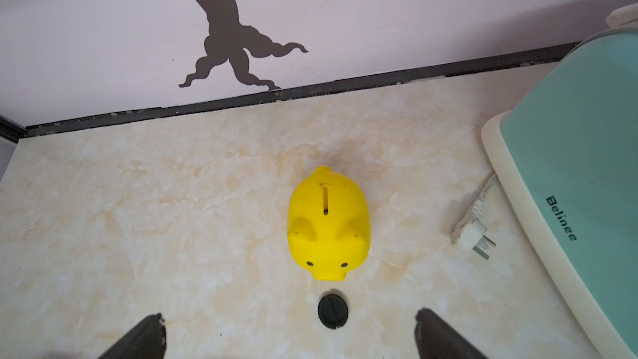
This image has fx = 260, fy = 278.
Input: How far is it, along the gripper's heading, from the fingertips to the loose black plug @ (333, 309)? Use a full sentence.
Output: In the gripper's forward direction, the gap from the tips to the loose black plug @ (333, 309) measures 16.1 cm.
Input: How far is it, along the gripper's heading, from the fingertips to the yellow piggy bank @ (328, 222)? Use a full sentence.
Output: In the gripper's forward direction, the gap from the tips to the yellow piggy bank @ (328, 222) measures 16.0 cm.
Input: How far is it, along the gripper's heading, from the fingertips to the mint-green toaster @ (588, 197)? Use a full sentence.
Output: In the gripper's forward direction, the gap from the tips to the mint-green toaster @ (588, 197) measures 14.1 cm.
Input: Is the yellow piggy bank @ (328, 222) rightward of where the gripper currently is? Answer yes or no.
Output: Yes
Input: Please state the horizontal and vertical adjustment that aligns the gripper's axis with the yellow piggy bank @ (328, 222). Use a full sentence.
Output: To center the yellow piggy bank @ (328, 222) on the tool axis, the gripper moves 4.0 cm to the right and 6.8 cm down.
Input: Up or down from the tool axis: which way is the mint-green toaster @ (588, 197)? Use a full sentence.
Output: For pointing at the mint-green toaster @ (588, 197), the required vertical shift in gripper coordinates is down.
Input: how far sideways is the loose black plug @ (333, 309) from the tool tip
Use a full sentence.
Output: The lateral move that lines the hand up with the loose black plug @ (333, 309) is 5.4 cm to the right.
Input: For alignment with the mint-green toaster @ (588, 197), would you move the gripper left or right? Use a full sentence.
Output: For alignment with the mint-green toaster @ (588, 197), the direction of travel is right.
